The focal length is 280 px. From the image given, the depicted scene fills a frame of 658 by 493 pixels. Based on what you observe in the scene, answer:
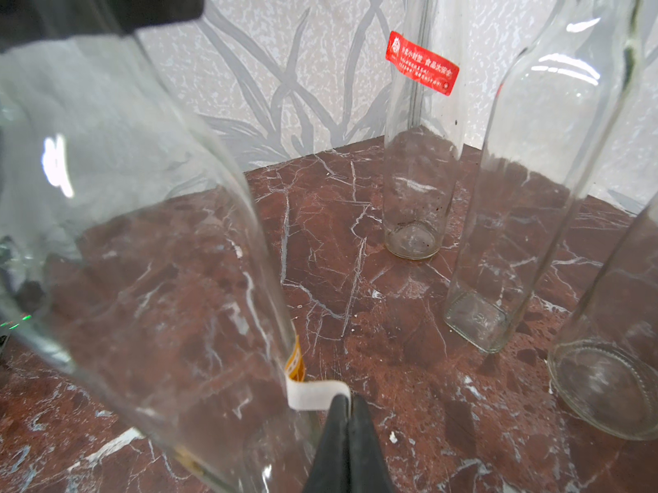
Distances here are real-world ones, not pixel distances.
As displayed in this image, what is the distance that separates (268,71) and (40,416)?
54.2cm

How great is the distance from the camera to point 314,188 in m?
0.469

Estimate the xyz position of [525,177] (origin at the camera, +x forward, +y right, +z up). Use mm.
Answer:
(146, 108, 35)

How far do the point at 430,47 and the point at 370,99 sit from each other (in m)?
0.470

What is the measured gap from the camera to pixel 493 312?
20.1cm

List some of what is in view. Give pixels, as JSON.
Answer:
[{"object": "label", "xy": [317, 395]}]

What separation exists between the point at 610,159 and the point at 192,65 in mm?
662

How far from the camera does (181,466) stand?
0.642ft

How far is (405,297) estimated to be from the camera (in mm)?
279

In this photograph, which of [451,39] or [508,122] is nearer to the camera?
[508,122]

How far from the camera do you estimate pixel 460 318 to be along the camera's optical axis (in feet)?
0.753

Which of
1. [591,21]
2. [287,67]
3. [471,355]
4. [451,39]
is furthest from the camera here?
[287,67]

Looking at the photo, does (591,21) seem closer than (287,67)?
Yes

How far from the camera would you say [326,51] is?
1.827 ft

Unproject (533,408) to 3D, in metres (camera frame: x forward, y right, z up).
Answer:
(0.191, 0.149, -0.110)

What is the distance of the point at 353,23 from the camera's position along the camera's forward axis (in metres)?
0.551

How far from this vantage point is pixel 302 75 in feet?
1.844

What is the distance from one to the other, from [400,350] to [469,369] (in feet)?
0.186
